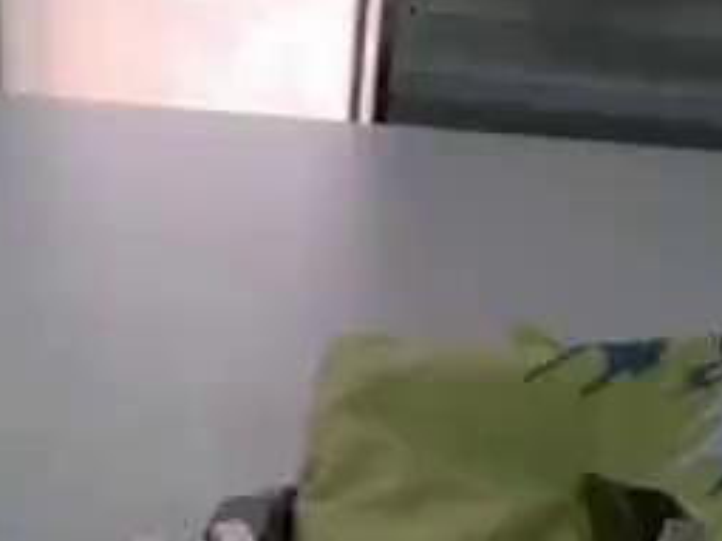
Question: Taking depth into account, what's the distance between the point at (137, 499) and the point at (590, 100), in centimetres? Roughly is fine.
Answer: 99

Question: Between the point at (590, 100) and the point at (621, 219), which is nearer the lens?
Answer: point at (621, 219)

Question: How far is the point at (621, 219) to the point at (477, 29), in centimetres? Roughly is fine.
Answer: 98

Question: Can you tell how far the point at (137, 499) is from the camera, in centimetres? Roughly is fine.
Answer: 23

